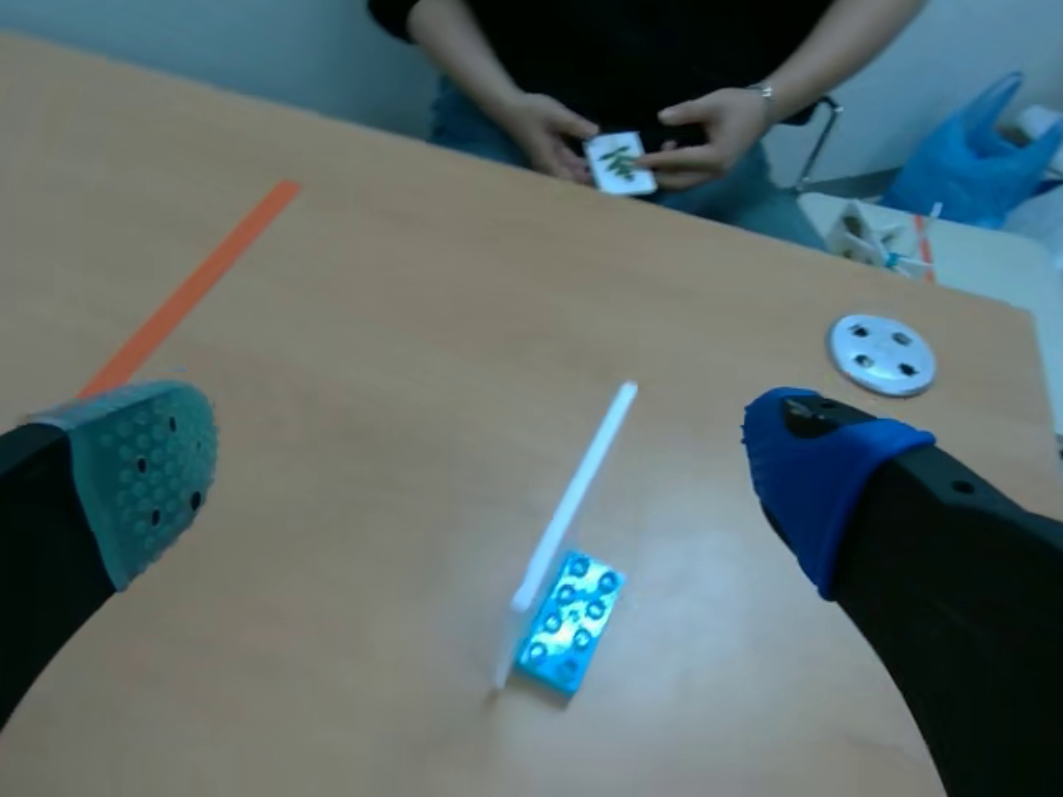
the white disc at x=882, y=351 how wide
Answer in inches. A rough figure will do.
Maybe 3 inches.
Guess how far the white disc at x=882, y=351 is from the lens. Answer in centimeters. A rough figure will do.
The white disc at x=882, y=351 sits about 47 centimeters away.
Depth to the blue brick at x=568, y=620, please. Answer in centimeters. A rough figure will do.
32 centimeters, roughly.
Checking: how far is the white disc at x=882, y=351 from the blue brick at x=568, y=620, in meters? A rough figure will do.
Roughly 0.31 meters in a straight line.
